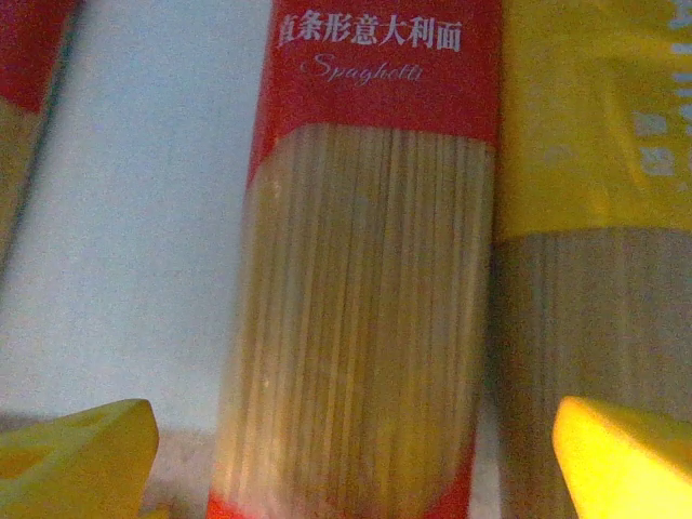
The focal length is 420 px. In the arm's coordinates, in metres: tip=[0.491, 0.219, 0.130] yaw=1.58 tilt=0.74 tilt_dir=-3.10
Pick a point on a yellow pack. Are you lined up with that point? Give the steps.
Yellow pack: pixel (597, 96)
Spot straight below the gripper: (356, 415)
Error right in the image ≈ 0.077 m
Error up in the image ≈ 0.092 m
Image right, in the arm's axes = (cos(yaw), sin(yaw)) = (cos(1.58), sin(1.58)) = (-0.009, 1.000)
Image up, in the arm's axes = (-sin(yaw), cos(yaw)) = (-1.000, -0.009)
Move = error right · image right + error up · image up = 0.077 · (-0.009, 1.000) + 0.092 · (-1.000, -0.009) = (-0.093, 0.076) m
Target = tip + move = (0.491, 0.219) + (-0.093, 0.076) = (0.398, 0.295) m
Length of the move = √((-0.093)² + 0.076²) = 0.120 m
Lined up (within 0.02 m)? 0.120 ≥ 0.02, so no
